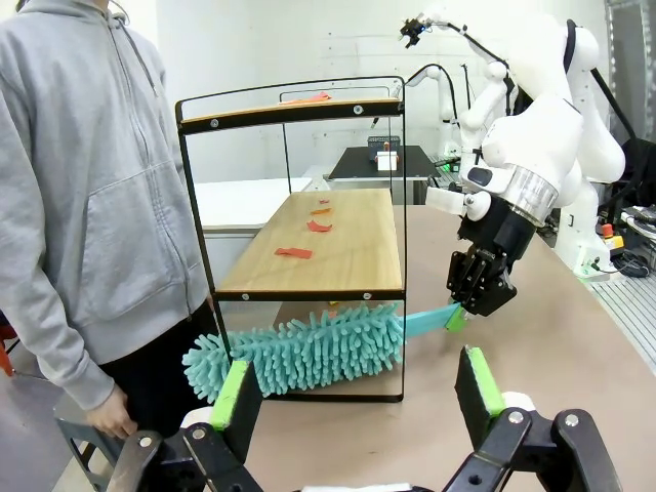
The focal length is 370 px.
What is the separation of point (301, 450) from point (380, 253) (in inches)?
9.60

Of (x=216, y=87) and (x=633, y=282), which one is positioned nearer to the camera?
(x=633, y=282)

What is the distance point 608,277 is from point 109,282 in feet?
3.892

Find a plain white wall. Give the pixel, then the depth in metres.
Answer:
(309, 46), 3.196 metres

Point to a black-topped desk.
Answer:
(420,164)

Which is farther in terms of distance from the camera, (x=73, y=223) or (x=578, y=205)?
(x=578, y=205)

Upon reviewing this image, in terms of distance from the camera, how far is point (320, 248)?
46.7 cm

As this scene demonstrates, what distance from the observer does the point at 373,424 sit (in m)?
0.395

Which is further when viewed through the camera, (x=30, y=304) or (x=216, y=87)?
(x=216, y=87)

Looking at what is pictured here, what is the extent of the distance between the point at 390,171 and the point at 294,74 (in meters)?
1.925

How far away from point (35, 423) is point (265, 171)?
2858 millimetres

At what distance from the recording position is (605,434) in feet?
1.029

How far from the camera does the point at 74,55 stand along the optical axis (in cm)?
36.2

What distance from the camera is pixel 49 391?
1518mm

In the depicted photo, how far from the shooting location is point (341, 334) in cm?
44.4

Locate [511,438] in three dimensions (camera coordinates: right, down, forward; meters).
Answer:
(0.047, 0.047, 0.078)

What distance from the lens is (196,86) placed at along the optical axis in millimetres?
2087

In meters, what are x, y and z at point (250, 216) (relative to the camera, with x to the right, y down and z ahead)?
(-0.248, -0.112, 1.156)

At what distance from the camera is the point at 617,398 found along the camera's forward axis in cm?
35.7
